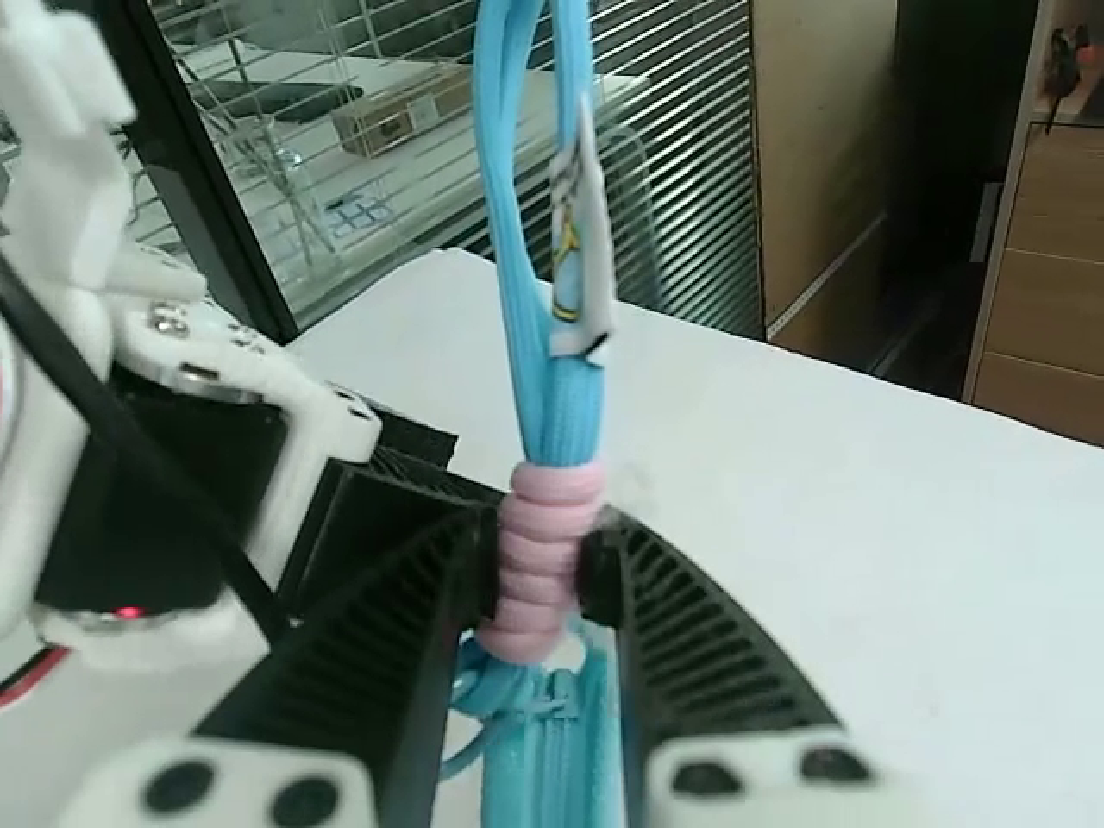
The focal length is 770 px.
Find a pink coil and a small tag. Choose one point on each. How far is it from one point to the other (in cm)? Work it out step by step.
Pink coil: pixel (549, 509), depth ≈ 12.4 cm
Small tag: pixel (583, 285), depth ≈ 12.2 cm
Gap across the image ≈ 3.6 cm
Depth gap = 12.4 - 12.2 = 0.2 cm
Straight-line distance = √(gap across the image² + depth gap²) = √(3.6² + 0.2²) = 3.6 cm
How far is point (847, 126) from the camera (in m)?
1.332
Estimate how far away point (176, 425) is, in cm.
9.9
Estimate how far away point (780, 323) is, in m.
1.338
